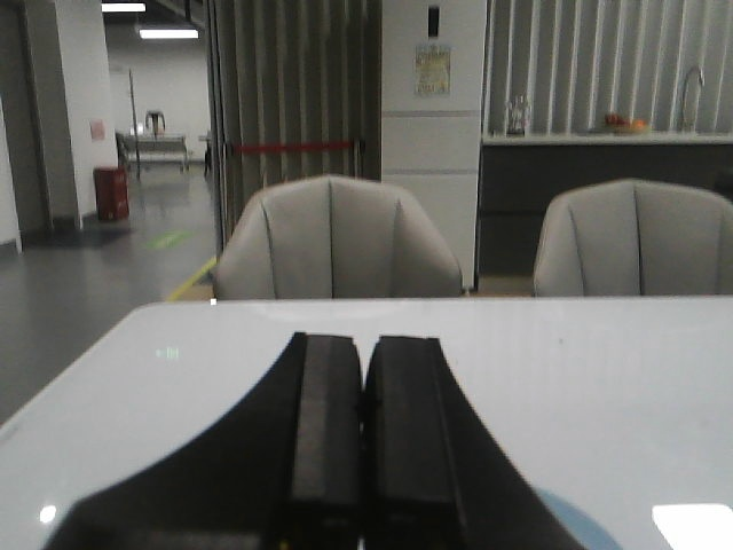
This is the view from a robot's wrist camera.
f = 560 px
From this vantage point, how far off is the surface at (340,193)? Use cm. Roughly is fine. Say it as you would aloud.
One hundred twenty-five centimetres
Where along the depth axis is the surface at (174,523), counting from the camera? Use cm. Roughly is fine. Say it as you would aloud.
Six centimetres
Checking: how far is the surface at (86,450) from my camera right now? Use cm. Roughly is fine. Say it as you would aloud.
Fifty-one centimetres
Can you estimate how far the surface at (352,258) is from the surface at (235,295)? Use cm. Roughly is fine. Say it as you would aloud.
Twenty-seven centimetres
